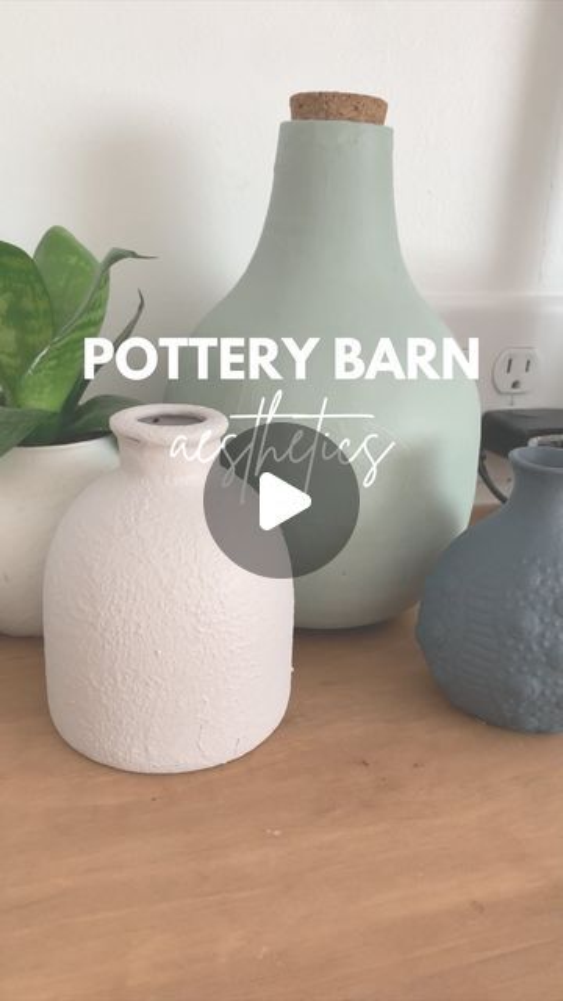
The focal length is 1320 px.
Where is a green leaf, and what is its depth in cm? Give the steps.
Position in the image: (64, 351)
Opposite edges: (33, 405), (121, 251)
Apparent size = sqrt((121 - 33)^2 + (405 - 251)^2) = 177 px
True size ≈ 10.6 cm
Distance from the camera = focal length * true size / apparent size = 1320 * 10.6 / 177 = 79.1 cm
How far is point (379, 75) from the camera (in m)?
0.963
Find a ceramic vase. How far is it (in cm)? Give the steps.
Position in the image: (365, 302)
Opposite edges: (308, 110), (398, 612)
Apparent size = sqrt((398 - 308)^2 + (612 - 110)^2) = 510 px
True size ≈ 31.4 cm
Distance from the camera = focal length * true size / apparent size = 1320 * 31.4 / 510 = 81.3 cm
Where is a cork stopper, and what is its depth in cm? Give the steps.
Position in the image: (338, 107)
Opposite edges: (290, 104), (385, 110)
Apparent size = sqrt((385 - 290)^2 + (110 - 104)^2) = 95 px
True size ≈ 5.8 cm
Distance from the camera = focal length * true size / apparent size = 1320 * 5.8 / 95 = 80.6 cm
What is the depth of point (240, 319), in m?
0.826
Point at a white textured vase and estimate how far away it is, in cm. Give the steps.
Position in the image: (161, 612)
Opposite edges: (139, 409), (177, 768)
Apparent size = sqrt((177 - 139)^2 + (768 - 409)^2) = 361 px
True size ≈ 19.6 cm
Distance from the camera = focal length * true size / apparent size = 1320 * 19.6 / 361 = 71.7 cm
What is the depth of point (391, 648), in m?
0.871
